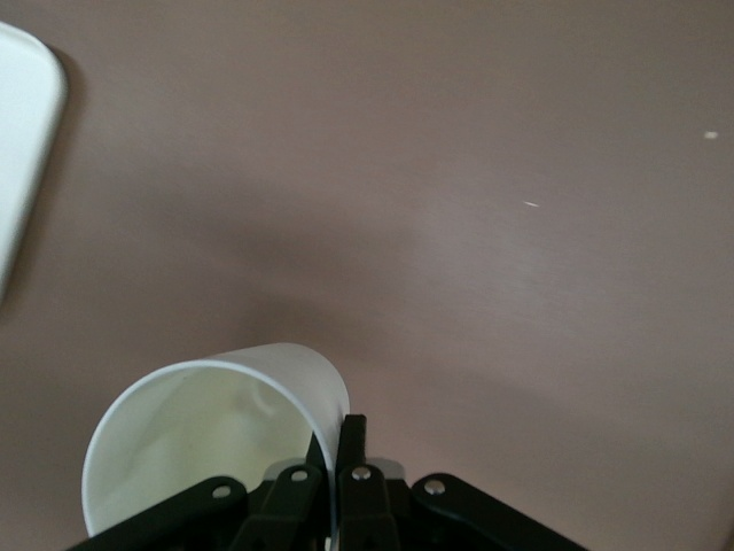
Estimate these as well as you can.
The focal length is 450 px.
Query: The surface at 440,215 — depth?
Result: 31.0 centimetres
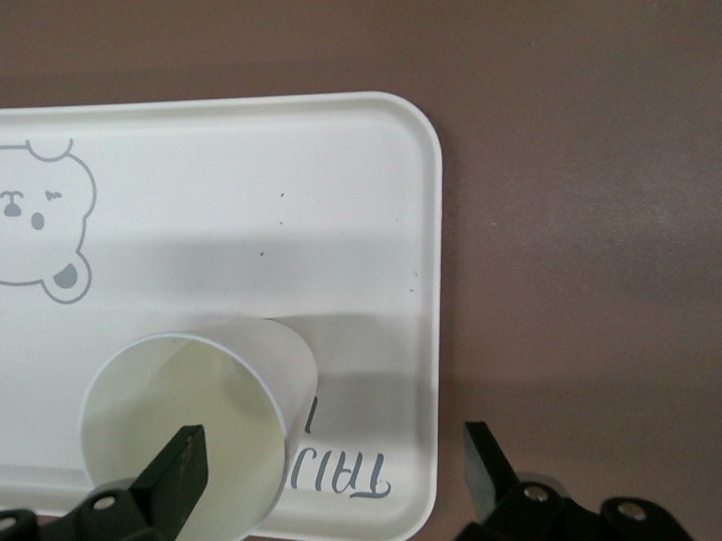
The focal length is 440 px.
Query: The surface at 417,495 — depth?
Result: 21.9 centimetres
